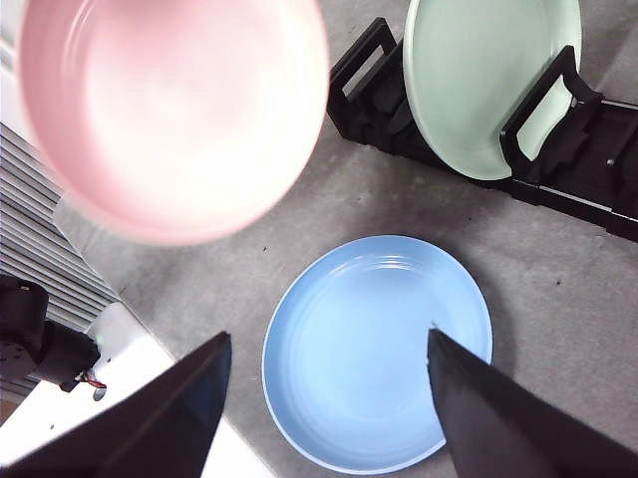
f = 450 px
What distance along the pointing axis separates the jaws from the blue plate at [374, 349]?
Options: 21.7 cm | 4.8 cm | 2.3 cm | 10.2 cm
21.7 cm
how far should the hand go to the side and up or down to be in front of the blue plate
Options: 4.0 cm to the right, 15.4 cm up | 4.0 cm to the left, 15.4 cm down | 4.0 cm to the right, 15.4 cm down | 4.0 cm to the left, 15.4 cm up
4.0 cm to the right, 15.4 cm down
